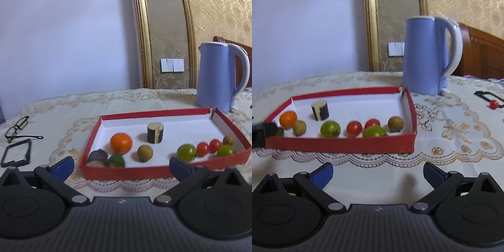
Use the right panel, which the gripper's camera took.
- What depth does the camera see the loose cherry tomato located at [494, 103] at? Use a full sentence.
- The estimated depth of the loose cherry tomato located at [494, 103] from the camera is 302 millimetres.
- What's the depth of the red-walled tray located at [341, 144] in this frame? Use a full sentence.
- Relative to the camera, the red-walled tray located at [341, 144] sits at a depth of 197 millimetres.
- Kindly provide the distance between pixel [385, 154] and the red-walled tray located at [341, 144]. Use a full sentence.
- A straight line from pixel [385, 154] to the red-walled tray located at [341, 144] would be 64 millimetres long.
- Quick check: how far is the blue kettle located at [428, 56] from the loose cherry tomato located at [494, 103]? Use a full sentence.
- Going straight from the blue kettle located at [428, 56] to the loose cherry tomato located at [494, 103] covers 226 millimetres.
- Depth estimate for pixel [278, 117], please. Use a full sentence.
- Measured from the camera, pixel [278, 117] is 303 millimetres away.
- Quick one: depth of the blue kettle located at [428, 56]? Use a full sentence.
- The blue kettle located at [428, 56] has a depth from the camera of 341 millimetres.
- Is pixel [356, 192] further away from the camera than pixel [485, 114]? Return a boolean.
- false
